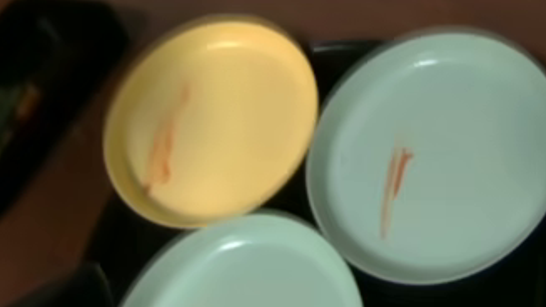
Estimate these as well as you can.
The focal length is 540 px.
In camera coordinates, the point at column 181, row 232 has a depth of 45 cm.
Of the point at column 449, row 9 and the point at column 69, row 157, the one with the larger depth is the point at column 69, row 157.
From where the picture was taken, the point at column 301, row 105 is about 44 cm away.
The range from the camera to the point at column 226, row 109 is 48 cm.
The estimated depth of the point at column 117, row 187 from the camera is 46 cm.
